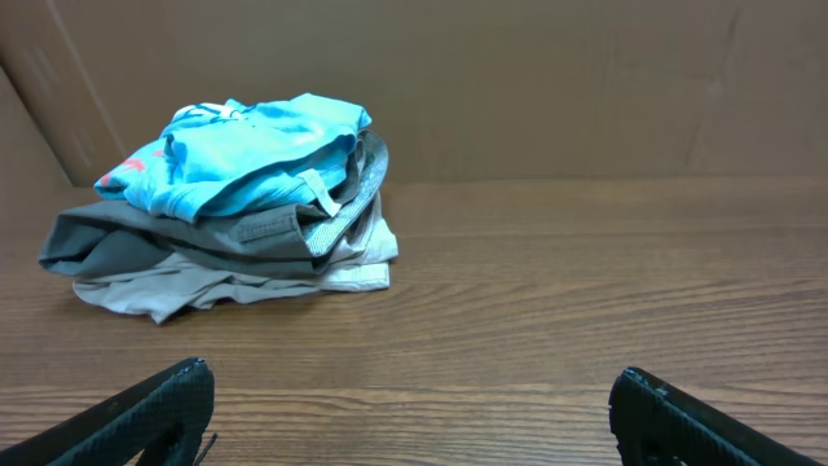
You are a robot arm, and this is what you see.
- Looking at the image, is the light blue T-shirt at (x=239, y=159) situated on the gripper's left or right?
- Left.
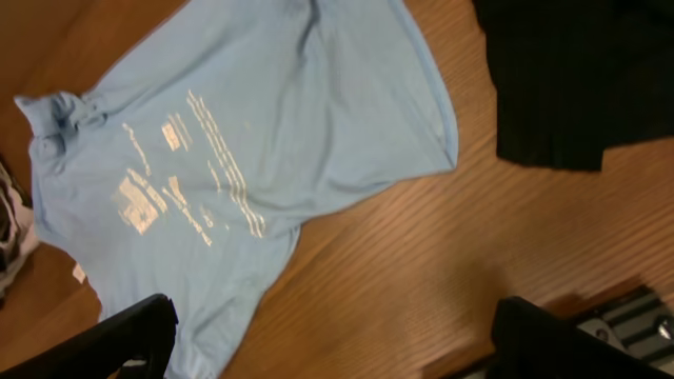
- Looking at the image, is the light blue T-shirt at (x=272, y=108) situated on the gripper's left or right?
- Left.
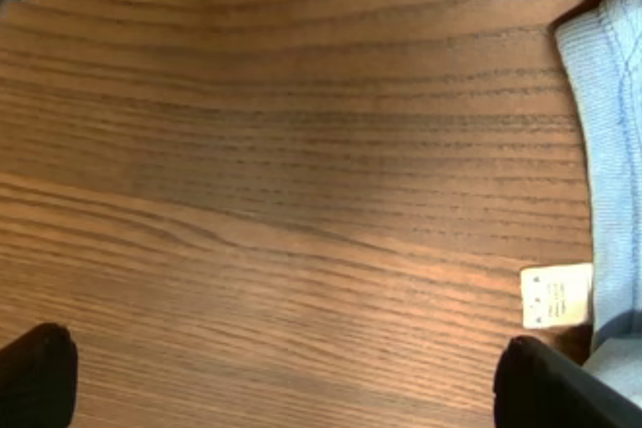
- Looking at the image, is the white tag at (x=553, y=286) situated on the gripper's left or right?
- Right.
